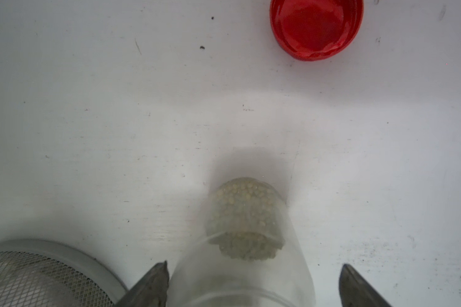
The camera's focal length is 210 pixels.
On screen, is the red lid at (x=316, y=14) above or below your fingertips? The red lid at (x=316, y=14) appears above the fingertips in the photo.
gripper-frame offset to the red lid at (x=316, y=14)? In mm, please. 46 mm to the right, 108 mm up and 124 mm forward in the gripper frame.
